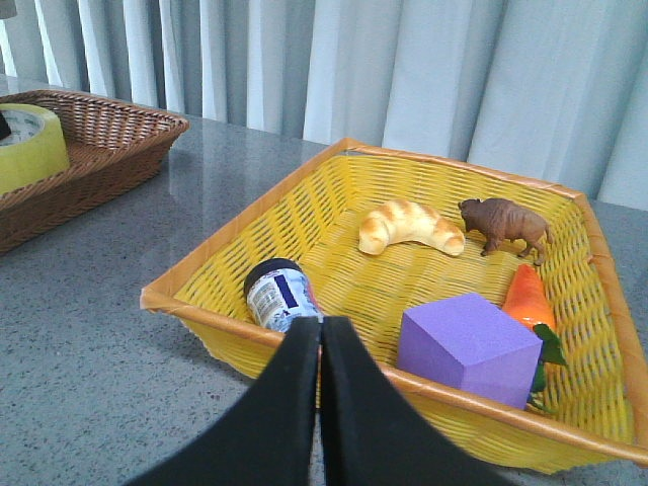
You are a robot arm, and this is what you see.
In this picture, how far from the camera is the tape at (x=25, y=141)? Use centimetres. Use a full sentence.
The tape at (x=25, y=141) appears at a camera distance of 44.6 centimetres.
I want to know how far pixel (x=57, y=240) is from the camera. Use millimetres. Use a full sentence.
Seen from the camera, pixel (x=57, y=240) lies at a depth of 440 millimetres.
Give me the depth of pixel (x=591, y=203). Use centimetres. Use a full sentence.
The camera sees pixel (x=591, y=203) at a depth of 60.2 centimetres.
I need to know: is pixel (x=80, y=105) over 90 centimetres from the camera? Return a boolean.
False
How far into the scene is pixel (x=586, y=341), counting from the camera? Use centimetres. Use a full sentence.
The distance between the lens and pixel (x=586, y=341) is 31.1 centimetres.
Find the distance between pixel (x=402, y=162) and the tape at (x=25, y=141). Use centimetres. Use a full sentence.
Going straight from pixel (x=402, y=162) to the tape at (x=25, y=141) covers 35.1 centimetres.
